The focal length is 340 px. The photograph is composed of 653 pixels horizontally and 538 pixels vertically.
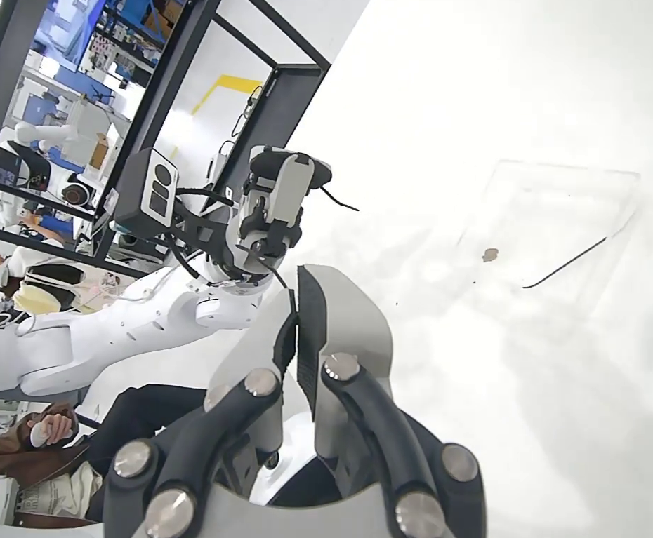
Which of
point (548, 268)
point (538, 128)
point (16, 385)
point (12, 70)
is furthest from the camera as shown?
point (12, 70)

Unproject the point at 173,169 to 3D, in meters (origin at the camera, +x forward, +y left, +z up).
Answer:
(0.291, 0.136, 0.086)

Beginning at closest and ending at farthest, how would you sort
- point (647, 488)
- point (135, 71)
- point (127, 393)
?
point (647, 488) → point (127, 393) → point (135, 71)

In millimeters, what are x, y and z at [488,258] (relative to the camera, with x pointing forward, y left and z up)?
(304, -142, 7)

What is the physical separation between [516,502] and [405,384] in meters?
0.118

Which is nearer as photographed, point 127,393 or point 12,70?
point 12,70

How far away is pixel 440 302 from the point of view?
322 mm

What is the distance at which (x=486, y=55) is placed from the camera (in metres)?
0.369

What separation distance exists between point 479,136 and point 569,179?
101 millimetres

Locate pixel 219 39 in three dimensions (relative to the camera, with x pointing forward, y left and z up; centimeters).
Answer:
(309.5, 101.9, 216.4)

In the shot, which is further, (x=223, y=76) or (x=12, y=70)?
(x=223, y=76)

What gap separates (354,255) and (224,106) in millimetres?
2619

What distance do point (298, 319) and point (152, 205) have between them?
8.27 inches

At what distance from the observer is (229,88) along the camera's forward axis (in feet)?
8.505

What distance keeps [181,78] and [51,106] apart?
3.723m

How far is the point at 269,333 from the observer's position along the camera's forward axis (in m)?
0.103

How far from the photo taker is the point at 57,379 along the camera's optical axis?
0.460 metres

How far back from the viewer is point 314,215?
1.584ft

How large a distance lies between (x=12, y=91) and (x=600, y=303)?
1.215m

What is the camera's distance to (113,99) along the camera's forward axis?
3.442m

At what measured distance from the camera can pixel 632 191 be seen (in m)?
0.244

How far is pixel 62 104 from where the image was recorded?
3.294 m
